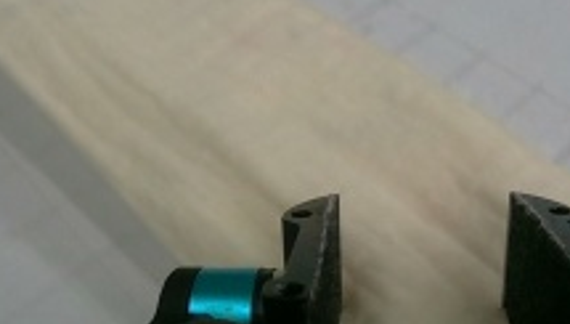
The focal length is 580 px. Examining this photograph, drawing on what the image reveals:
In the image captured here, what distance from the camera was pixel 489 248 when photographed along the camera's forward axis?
0.359 ft

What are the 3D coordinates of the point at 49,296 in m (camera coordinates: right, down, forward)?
(-0.052, 0.030, 0.133)

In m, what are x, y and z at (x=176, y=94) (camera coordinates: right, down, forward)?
(-0.028, -0.017, 0.161)

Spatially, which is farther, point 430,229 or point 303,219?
point 430,229

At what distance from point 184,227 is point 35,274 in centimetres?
3.6

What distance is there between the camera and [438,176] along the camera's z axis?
0.123 meters

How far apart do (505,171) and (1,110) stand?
0.136 m

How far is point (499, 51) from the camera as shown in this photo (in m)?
0.173

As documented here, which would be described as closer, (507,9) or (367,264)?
(367,264)

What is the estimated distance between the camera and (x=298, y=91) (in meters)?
0.146

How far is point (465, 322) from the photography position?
0.317ft

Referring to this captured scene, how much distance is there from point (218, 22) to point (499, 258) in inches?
4.12

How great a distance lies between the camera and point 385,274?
106mm

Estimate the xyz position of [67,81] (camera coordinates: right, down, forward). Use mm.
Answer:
(-59, -22, 172)

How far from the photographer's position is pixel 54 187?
0.153m

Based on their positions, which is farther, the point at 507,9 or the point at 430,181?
the point at 507,9

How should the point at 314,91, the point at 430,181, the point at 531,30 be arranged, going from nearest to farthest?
the point at 430,181 < the point at 314,91 < the point at 531,30

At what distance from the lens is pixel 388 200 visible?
0.390 feet

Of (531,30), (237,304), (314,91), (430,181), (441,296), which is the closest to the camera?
(237,304)

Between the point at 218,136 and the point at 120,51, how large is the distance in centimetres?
4.6

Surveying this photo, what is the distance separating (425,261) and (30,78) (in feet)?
0.410

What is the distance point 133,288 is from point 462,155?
80 mm

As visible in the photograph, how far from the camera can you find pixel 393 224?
114 millimetres
